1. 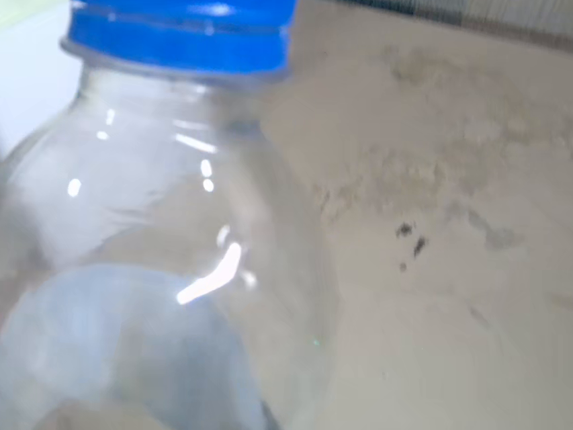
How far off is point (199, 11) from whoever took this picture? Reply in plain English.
I'd estimate 5.7 centimetres.

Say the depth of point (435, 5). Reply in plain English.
Roughly 78.1 centimetres.

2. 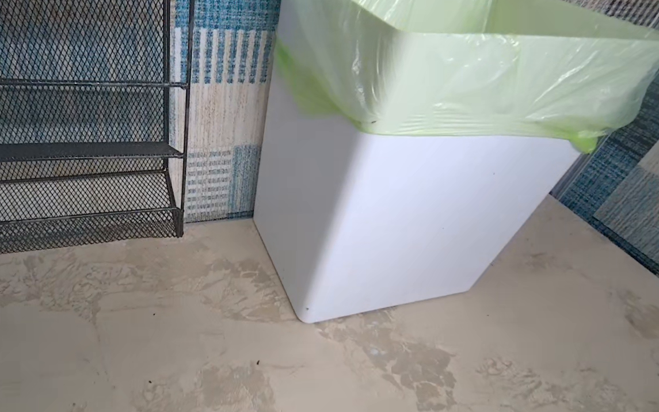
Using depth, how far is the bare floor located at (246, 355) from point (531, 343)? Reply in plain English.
~36.9 centimetres

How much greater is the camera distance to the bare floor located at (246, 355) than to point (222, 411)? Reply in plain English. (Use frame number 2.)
Estimated 5.4 centimetres.

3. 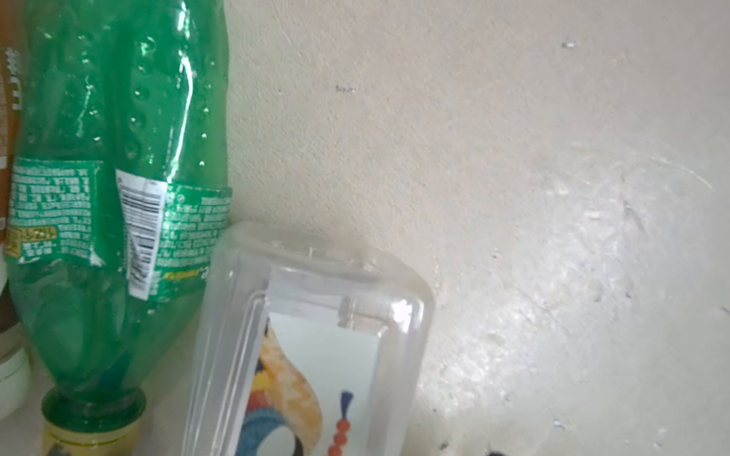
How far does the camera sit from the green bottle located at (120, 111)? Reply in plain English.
About 10.8 centimetres from the camera.

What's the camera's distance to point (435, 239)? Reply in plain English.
17.0 centimetres from the camera.

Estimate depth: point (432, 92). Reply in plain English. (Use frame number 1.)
I'd estimate 62.1 centimetres.

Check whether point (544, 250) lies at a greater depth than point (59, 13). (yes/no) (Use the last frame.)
Yes.

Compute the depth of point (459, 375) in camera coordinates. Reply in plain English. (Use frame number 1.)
Around 40.2 centimetres.

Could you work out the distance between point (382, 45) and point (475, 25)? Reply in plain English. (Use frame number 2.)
31.9 centimetres or so.

